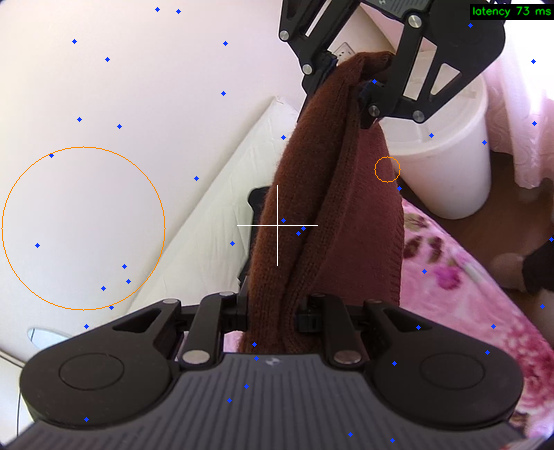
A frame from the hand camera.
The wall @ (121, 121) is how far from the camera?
73.9 cm.

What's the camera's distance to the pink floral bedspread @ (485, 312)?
35.2 cm.

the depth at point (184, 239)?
84.8 cm.

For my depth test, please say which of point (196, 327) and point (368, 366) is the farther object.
Point (196, 327).

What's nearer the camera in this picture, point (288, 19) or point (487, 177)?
Point (288, 19).

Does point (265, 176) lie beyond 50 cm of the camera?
Yes.

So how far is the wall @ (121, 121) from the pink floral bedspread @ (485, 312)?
114.3 cm.

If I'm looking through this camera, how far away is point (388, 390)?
4.5 cm.

